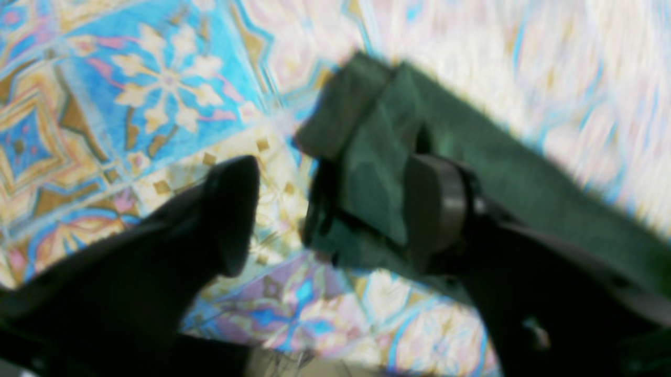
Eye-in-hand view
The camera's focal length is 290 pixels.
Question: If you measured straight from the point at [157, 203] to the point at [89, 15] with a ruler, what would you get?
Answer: approximately 114 mm

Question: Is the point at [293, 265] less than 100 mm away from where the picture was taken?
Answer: nope

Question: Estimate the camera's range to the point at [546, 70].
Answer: approximately 223 mm

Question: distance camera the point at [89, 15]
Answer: approximately 160 mm

